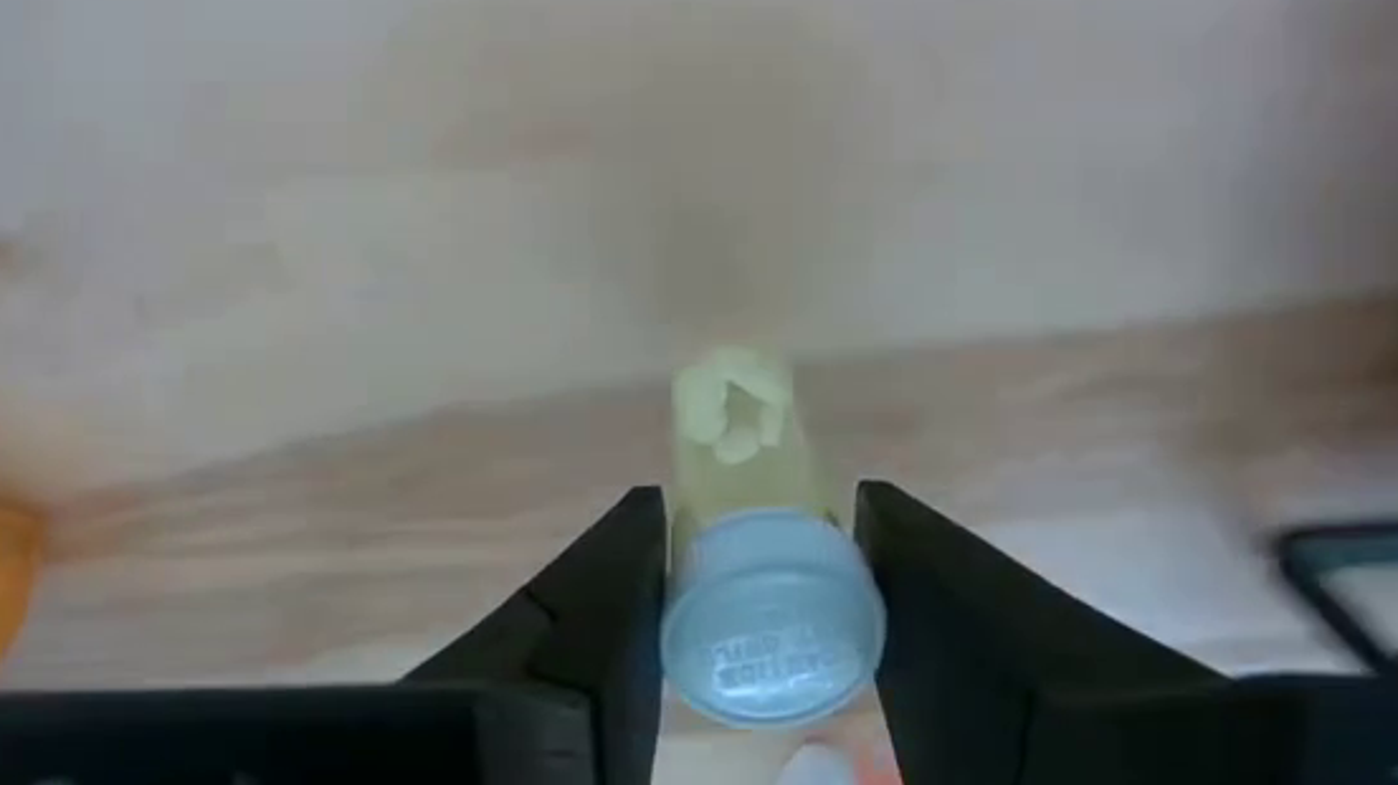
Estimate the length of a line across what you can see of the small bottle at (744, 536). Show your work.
Actual span ≈ 2.0 cm
Endpoints: (672, 536), (849, 536)
Span in pixels = 849 - 672 = 177 px
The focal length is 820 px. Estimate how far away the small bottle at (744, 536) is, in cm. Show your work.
Distance from the camera = focal length * actual span / span in pixels = 820 * 2.0 / 177 = 9.3 cm
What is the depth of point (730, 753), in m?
0.216
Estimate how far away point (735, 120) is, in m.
0.134
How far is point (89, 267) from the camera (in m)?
0.146
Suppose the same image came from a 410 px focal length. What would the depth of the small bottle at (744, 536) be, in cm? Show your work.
Distance from the camera = focal length * actual span / span in pixels = 410 * 2.0 / 177 = 4.6 cm
